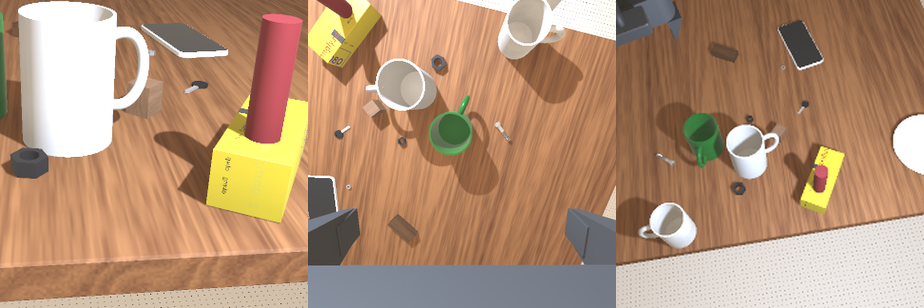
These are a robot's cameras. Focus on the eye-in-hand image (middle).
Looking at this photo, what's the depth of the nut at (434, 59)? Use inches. roughly 16.4 inches
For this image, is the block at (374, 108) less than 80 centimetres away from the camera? yes
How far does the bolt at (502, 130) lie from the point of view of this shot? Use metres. roughly 0.441 metres
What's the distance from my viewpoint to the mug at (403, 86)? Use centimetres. roughly 43.6 centimetres
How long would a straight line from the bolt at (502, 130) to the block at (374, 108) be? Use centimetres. roughly 26.9 centimetres
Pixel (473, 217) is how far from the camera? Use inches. roughly 19.8 inches
